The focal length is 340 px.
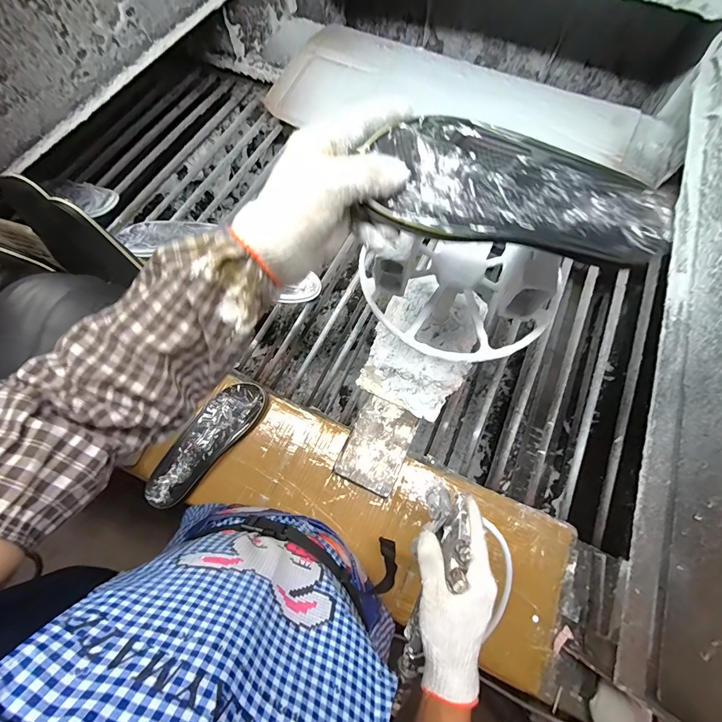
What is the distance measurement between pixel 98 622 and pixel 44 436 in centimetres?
12.4

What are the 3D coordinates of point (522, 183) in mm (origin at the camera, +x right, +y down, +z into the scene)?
(135, -149, 287)

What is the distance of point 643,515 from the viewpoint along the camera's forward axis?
1.555 feet

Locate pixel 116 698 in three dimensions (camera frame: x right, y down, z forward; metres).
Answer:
(-0.128, 0.177, 0.179)

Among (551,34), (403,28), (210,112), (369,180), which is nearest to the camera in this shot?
(369,180)

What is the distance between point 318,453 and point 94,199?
90.5 cm

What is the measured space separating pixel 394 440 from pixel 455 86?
3.575 ft

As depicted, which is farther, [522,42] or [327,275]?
[522,42]

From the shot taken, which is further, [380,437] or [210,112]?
[210,112]

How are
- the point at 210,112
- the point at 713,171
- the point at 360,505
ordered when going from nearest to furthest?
the point at 360,505 < the point at 713,171 < the point at 210,112

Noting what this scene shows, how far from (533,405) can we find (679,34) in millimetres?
1293

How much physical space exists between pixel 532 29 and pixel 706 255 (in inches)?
47.46

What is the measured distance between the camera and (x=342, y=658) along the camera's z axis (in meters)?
0.281

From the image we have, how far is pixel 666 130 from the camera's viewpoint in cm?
92.6

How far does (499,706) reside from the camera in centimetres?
106.4

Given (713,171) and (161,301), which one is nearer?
(161,301)

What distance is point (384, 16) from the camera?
1.401 meters

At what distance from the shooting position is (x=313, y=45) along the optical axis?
106.3cm

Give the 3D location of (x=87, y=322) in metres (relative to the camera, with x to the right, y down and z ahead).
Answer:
(-0.218, -0.031, 0.274)

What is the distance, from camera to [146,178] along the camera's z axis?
3.266ft

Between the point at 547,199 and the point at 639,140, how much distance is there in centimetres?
97.8

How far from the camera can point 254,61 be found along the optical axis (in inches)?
42.04

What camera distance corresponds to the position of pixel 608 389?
1027 millimetres
